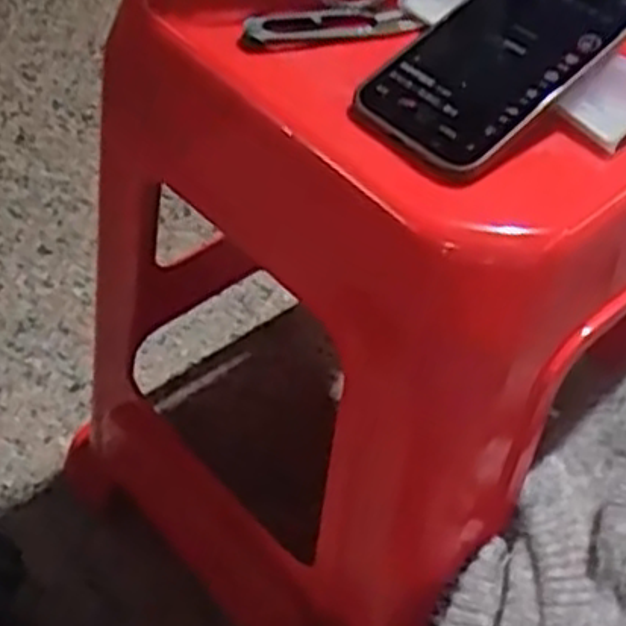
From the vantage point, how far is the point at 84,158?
1.123m

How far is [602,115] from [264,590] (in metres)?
0.390

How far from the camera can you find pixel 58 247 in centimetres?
103.7

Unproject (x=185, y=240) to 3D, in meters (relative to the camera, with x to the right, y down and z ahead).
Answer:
(-0.139, -0.079, 1.072)

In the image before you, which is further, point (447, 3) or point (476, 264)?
point (447, 3)

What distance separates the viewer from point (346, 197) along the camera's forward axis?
452 millimetres

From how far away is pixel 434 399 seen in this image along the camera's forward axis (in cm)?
53.1

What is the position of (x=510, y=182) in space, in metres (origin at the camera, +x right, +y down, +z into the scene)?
(0.089, -0.059, 0.442)

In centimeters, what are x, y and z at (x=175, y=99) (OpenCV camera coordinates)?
(-6.9, -10.8, 49.9)

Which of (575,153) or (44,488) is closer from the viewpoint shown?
(575,153)

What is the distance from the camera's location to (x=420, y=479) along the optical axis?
57.4 cm

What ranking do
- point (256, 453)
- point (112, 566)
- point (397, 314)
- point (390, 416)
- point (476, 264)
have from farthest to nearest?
point (256, 453) → point (112, 566) → point (390, 416) → point (397, 314) → point (476, 264)

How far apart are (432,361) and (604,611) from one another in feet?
0.530

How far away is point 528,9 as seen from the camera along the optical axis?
1.546 feet

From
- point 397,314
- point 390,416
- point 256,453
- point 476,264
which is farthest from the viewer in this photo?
point 256,453

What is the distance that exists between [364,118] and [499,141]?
66mm

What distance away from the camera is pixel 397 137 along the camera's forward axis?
1.457ft

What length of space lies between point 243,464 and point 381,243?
18.94 inches

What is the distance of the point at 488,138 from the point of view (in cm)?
43.0

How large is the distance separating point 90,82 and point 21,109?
8.5cm

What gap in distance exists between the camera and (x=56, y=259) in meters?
1.022
